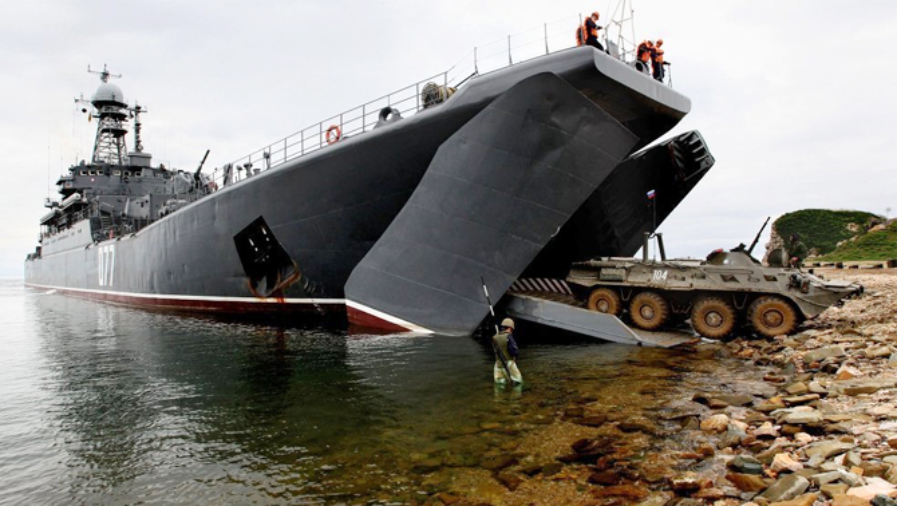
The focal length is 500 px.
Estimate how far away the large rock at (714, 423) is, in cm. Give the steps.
Edge pixels: (699, 423), (729, 422)
Actual size ≈ 34.9 cm
Size in the image = √((729 − 699)² + (423 − 422)²) = 30 px
Distance = focal length × actual size ÷ size in the image = 500 × 34.9 ÷ 30 = 581.7 cm
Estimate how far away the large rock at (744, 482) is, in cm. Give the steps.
Edge pixels: (726, 479), (768, 483)
Actual size ≈ 35.4 cm
Size in the image = √((768 − 726)² + (483 − 479)²) = 42 px
Distance = focal length × actual size ÷ size in the image = 500 × 35.4 ÷ 42 = 421.4 cm
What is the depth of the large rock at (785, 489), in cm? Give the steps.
Edge pixels: (765, 498), (806, 478)
Actual size ≈ 35.8 cm
Size in the image = √((806 − 765)² + (498 − 478)²) = 46 px
Distance = focal length × actual size ÷ size in the image = 500 × 35.8 ÷ 46 = 389.1 cm
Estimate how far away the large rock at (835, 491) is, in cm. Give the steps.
Edge pixels: (822, 493), (847, 485)
Actual size ≈ 19.8 cm
Size in the image = √((847 − 822)² + (493 − 485)²) = 26 px
Distance = focal length × actual size ÷ size in the image = 500 × 19.8 ÷ 26 = 380.8 cm
